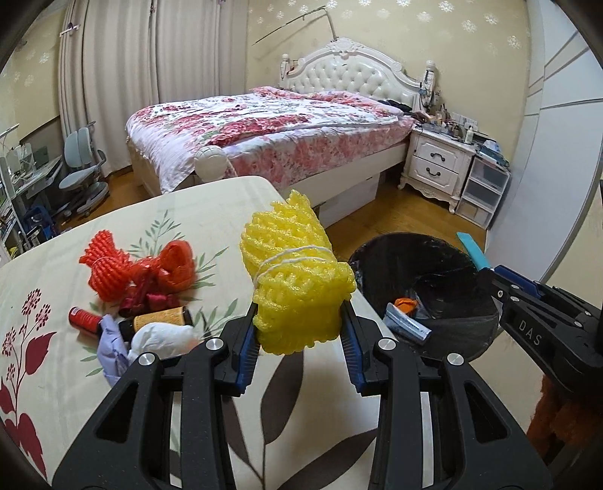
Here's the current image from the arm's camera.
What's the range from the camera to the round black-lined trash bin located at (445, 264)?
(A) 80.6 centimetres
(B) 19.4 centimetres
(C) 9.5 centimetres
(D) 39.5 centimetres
D
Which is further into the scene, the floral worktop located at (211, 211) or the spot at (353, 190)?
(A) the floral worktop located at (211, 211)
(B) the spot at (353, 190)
B
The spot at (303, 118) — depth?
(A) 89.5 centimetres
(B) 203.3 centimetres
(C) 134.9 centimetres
A
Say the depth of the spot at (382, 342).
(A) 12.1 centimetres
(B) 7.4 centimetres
B
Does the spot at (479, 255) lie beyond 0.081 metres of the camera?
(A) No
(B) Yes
B
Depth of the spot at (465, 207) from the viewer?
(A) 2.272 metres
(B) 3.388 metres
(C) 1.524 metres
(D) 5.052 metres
C
